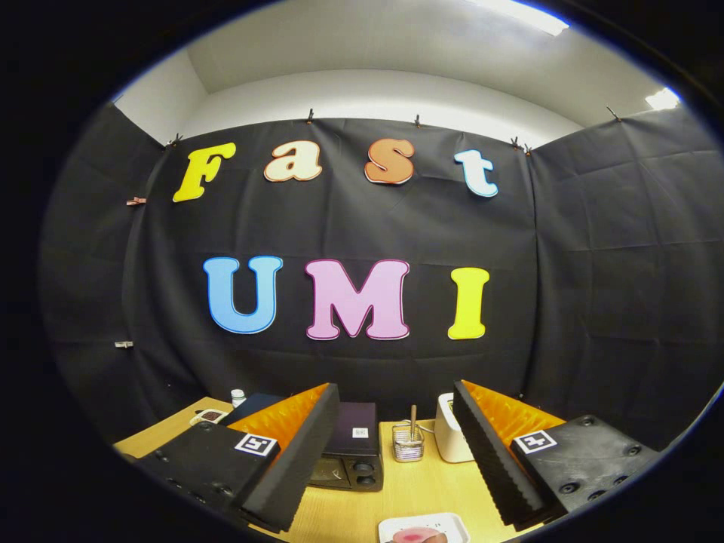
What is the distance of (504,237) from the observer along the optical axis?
89.2 centimetres

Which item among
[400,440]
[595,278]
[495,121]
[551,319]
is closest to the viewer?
[400,440]

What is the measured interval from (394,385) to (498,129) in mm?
1580

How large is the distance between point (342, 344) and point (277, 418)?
0.76 m

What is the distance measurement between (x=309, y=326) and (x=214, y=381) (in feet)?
1.74

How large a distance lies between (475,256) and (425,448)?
0.79m

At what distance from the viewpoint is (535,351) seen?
0.82 m

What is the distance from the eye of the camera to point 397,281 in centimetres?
85.7

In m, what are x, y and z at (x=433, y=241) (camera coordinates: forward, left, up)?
(0.880, -0.260, 0.128)

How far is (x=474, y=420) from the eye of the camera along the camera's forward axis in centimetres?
8.4

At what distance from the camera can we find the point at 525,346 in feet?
2.74

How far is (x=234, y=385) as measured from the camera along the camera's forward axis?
792 mm

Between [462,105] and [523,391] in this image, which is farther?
[462,105]

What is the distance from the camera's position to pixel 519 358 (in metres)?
0.83

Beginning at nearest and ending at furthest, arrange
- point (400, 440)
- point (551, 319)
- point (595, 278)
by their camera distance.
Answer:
point (400, 440) → point (595, 278) → point (551, 319)

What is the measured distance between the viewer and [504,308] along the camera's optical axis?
2.799 feet

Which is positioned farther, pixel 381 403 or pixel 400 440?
pixel 381 403

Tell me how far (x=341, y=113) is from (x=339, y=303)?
3.402ft

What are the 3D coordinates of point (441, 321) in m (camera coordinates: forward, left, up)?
(0.842, -0.284, -0.208)

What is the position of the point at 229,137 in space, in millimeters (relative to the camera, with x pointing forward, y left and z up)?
(927, 699, 765)

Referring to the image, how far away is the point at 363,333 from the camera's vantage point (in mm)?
833

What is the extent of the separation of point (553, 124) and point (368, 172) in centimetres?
156.7

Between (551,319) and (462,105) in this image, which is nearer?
(551,319)
